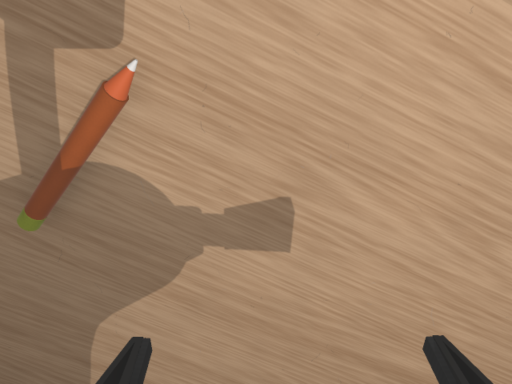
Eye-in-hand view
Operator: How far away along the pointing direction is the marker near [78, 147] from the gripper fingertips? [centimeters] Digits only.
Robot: 11.8
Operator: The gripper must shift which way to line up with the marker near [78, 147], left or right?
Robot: left
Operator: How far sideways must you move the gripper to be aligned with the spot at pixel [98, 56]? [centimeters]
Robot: left 8.5
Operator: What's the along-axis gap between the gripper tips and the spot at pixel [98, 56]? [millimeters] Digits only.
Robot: 125
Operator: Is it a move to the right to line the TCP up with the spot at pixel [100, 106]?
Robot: nope
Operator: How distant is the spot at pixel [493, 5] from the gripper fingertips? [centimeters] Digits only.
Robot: 15.7
